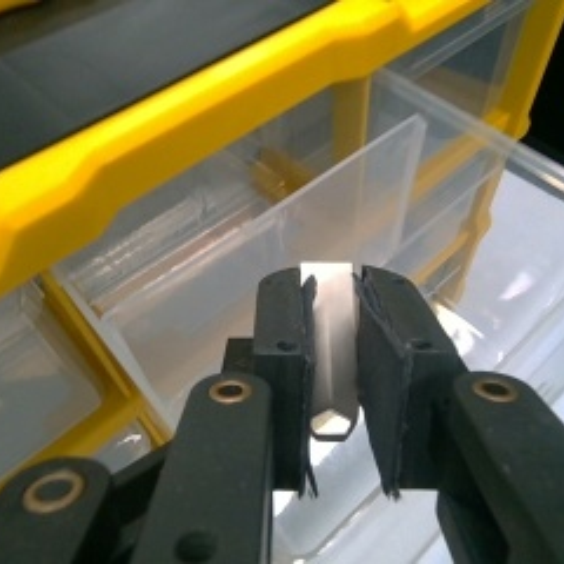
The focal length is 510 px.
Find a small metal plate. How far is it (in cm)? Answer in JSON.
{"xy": [332, 341], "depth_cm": 9.2}
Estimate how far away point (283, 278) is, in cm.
9.7
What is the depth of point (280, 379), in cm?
7.8
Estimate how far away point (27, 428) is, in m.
0.162
